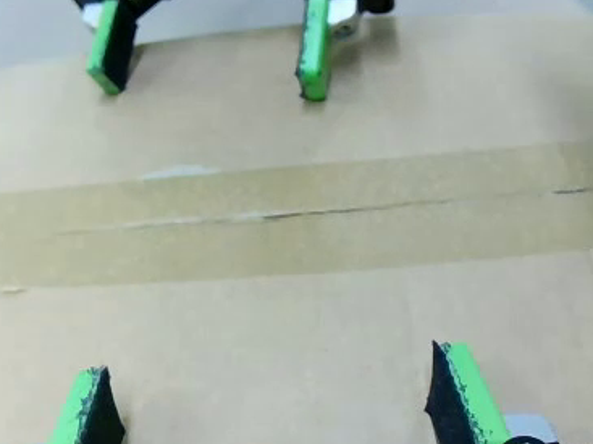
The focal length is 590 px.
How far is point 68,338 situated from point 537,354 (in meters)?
0.140

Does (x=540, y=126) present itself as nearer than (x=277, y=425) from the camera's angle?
No

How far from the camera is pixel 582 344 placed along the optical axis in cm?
15.7

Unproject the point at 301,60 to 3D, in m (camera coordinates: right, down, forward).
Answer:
(0.002, -0.062, 0.222)

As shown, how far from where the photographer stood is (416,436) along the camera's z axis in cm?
14.5

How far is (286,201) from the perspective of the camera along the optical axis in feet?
0.666

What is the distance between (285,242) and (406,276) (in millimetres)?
40

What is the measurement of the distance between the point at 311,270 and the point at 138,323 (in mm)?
56

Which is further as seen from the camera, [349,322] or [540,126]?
[540,126]

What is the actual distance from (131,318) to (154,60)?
13.9 cm

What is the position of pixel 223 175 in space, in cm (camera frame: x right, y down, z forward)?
(-2.6, -1.7, 21.2)

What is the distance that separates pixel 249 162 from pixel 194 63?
0.239 feet

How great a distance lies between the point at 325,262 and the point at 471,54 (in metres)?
0.129

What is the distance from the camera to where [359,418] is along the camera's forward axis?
151 millimetres

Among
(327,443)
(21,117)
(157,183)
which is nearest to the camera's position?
(327,443)

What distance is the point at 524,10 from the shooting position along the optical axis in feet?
1.570

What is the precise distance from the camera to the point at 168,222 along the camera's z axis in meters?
0.200

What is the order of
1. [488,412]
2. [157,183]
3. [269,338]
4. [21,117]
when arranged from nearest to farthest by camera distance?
1. [488,412]
2. [269,338]
3. [157,183]
4. [21,117]

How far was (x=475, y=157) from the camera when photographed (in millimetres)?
210

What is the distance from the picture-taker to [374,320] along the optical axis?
0.560 ft

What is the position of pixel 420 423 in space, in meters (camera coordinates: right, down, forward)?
(0.033, 0.053, 0.147)

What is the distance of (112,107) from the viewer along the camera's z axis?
0.245 meters

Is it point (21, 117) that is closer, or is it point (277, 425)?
point (277, 425)
